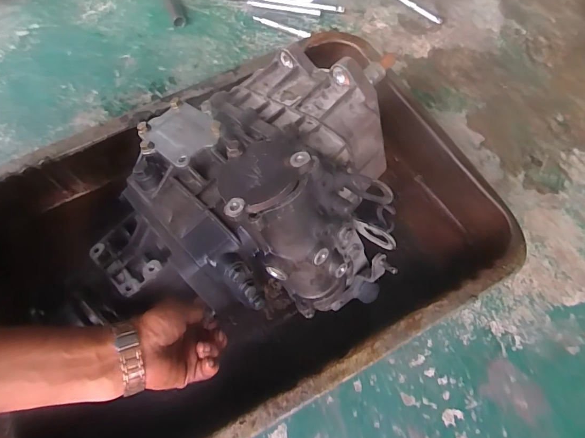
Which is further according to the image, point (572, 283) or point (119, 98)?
point (119, 98)

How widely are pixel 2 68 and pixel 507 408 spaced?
0.98 m

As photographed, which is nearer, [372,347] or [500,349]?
[372,347]

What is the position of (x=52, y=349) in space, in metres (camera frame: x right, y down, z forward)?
(-0.195, 0.106, 0.303)

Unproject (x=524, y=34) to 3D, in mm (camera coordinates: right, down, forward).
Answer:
(431, -347, 736)

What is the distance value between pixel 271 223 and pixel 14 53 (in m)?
0.71

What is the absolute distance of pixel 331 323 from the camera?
52.8 centimetres

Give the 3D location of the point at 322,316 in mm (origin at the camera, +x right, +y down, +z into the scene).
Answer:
(39, 131, 534)

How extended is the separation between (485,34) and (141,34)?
0.66m

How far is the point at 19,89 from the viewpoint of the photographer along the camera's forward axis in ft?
2.19

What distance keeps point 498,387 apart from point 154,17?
848 mm

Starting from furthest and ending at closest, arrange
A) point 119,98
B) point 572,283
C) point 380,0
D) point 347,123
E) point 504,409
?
point 380,0 → point 119,98 → point 572,283 → point 504,409 → point 347,123

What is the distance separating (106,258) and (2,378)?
0.549 feet

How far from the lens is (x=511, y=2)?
76.8 cm

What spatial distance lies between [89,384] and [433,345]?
0.41 metres

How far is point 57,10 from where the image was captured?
2.393ft

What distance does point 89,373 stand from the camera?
1.038ft

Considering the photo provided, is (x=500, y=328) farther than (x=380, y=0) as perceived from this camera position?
No

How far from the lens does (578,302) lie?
0.56m

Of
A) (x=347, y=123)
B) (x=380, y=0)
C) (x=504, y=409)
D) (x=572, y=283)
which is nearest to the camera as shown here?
(x=347, y=123)

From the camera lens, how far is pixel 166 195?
428 millimetres

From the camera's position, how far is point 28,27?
2.332ft

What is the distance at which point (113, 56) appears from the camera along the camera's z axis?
2.274ft
